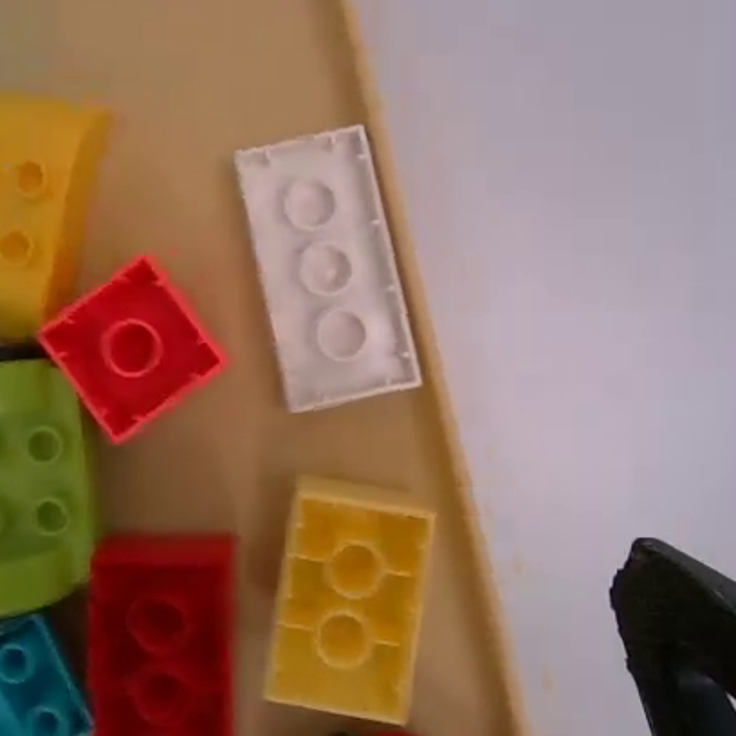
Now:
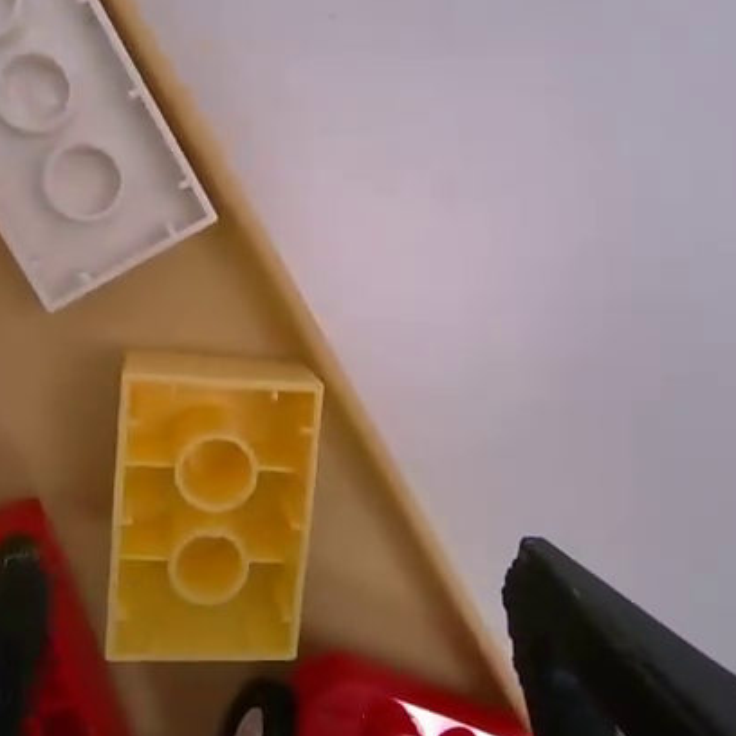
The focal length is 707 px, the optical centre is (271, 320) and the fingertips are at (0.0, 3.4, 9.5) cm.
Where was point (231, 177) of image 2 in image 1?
[439, 359]
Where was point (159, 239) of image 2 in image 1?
[378, 386]
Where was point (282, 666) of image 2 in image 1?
[374, 728]
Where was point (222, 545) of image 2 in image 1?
[353, 626]
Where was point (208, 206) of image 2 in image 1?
[417, 373]
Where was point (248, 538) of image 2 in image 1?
[372, 623]
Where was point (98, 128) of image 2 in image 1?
[361, 304]
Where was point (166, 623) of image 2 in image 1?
[308, 678]
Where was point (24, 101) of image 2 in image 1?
[318, 274]
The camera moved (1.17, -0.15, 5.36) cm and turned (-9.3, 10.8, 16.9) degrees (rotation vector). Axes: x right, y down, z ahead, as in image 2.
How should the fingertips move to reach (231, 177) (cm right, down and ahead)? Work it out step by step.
Same point in image 1: (439, 359)
Lens distortion: small
Corrected for the turn = (439, 359) rotated by (9.3, -10.8, -16.9) degrees = (292, 215)
Parallax in x = 292 - 231 = 61 px
Pixels from centre = 292 - 271 = 21 px
Depth = (focal length × move right - pixels from centre × move ahead) / parallax = (707 × 1.17 - 21 × 5.36) / 61 = (827.19 - 112.56) / 61 = 714.63 / 61 = 11.7 cm
Right of the camera = (x - centre x) × depth / focal length = (231 - 271) × 11.7 / 707 = -0.7 cm
Down from the camera = (y - centre y) × depth / focal length = (177 - 320) × 11.7 / 707 = -2.4 cm
Offset = (right, down, depth) - fingertips = (-0.7, -2.4, 11.7) - (0.0, 3.4, 9.5) = (-0.7, -5.8, 2.2) cm
If I closed now, would that point be between the fingertips? no
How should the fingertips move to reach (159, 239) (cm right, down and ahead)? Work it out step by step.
Same point in image 1: (378, 386)
Lens distortion: small
Corrected for the turn = (378, 386) rotated by (9.3, -10.8, -16.9) degrees = (243, 258)
Parallax in x = 243 - 159 = 84 px
Pixels from centre = 243 - 271 = -28 px
Depth = (focal length × move right - pixels from centre × move ahead) / parallax = (707 × 1.17 - (-28) × 5.36) / 84 = (827.19 - (-150.08)) / 84 = 977.27 / 84 = 11.6 cm
Right of the camera = (x - centre x) × depth / focal length = (159 - 271) × 11.6 / 707 = -1.8 cm
Down from the camera = (y - centre y) × depth / focal length = (239 - 320) × 11.6 / 707 = -1.3 cm
Offset = (right, down, depth) - fingertips = (-1.8, -1.3, 11.6) - (0.0, 3.4, 9.5) = (-1.8, -4.7, 2.1) cm
If I closed now, would that point be between the fingertips? no
